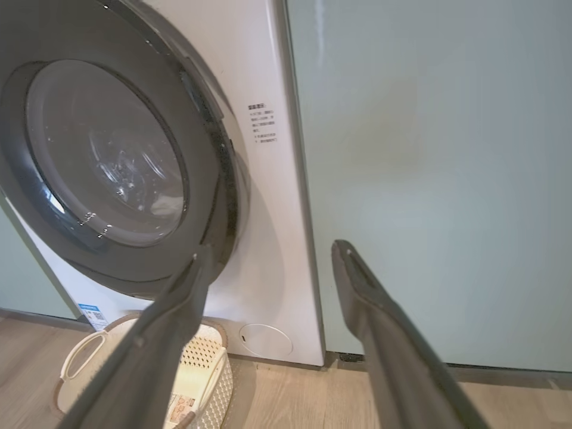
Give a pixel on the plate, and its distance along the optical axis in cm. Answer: plate not visible
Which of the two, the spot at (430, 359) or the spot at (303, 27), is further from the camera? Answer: spot at (303, 27)
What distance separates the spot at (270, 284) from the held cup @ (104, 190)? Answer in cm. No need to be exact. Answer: not in frame
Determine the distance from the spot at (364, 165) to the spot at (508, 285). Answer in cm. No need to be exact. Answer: 26
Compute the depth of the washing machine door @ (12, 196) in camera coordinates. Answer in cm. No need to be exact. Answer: 47
